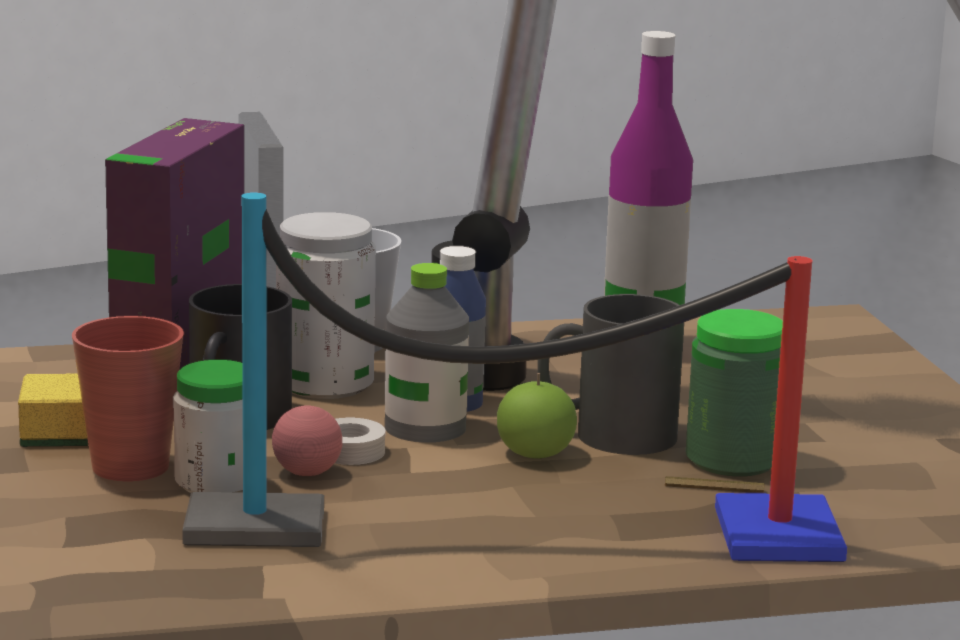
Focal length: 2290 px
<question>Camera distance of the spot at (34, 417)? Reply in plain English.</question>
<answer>Estimated at 188 cm.</answer>
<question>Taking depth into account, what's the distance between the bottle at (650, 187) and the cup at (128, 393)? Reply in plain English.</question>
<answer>Around 55 cm.</answer>
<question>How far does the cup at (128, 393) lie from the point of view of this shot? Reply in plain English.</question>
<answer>Estimated at 180 cm.</answer>
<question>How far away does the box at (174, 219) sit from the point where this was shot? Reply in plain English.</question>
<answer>Roughly 195 cm from the viewpoint.</answer>
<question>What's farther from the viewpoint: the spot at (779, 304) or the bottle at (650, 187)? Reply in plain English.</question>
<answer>The spot at (779, 304) lies farther out.</answer>
